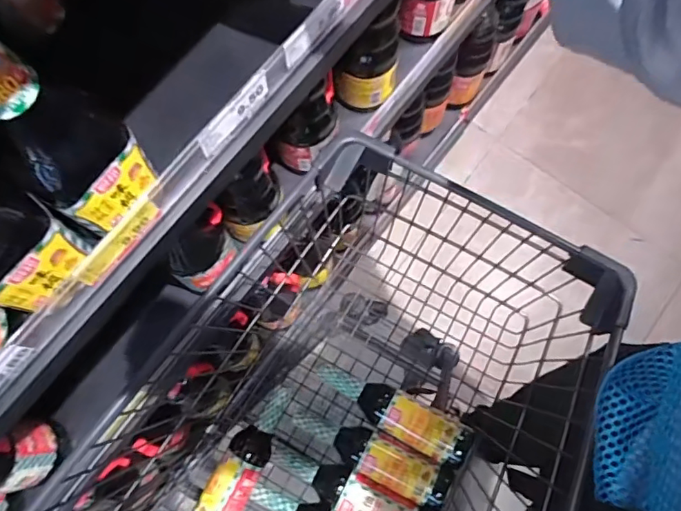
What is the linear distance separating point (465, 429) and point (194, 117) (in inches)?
22.36

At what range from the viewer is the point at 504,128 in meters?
1.469

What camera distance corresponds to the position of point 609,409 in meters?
0.411

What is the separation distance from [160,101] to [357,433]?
0.530 metres

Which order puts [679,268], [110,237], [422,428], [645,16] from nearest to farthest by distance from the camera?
1. [645,16]
2. [110,237]
3. [422,428]
4. [679,268]

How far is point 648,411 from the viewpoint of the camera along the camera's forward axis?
0.387 metres

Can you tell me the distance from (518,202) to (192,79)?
1167 mm

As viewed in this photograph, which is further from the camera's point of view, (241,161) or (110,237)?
(241,161)

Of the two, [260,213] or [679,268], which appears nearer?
[260,213]

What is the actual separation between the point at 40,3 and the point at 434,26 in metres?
0.624

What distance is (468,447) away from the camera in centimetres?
72.5

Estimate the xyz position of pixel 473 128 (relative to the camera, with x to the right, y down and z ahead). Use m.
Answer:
(0.376, -0.352, 1.456)

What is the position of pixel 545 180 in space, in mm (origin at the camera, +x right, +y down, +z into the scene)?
(576, -204, 1437)

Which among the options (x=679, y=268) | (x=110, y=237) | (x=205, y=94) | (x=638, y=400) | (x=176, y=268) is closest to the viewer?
(x=638, y=400)

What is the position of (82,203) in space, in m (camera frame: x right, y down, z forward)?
(-0.193, -0.038, 0.378)

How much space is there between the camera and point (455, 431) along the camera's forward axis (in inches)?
28.34

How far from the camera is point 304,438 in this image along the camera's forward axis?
0.793 m

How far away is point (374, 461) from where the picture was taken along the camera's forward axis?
2.360ft

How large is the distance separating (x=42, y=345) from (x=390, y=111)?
65.4 centimetres

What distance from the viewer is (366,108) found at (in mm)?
874

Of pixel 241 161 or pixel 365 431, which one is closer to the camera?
pixel 241 161

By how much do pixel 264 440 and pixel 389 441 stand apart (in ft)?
0.631

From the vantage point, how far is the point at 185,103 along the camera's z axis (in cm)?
49.3
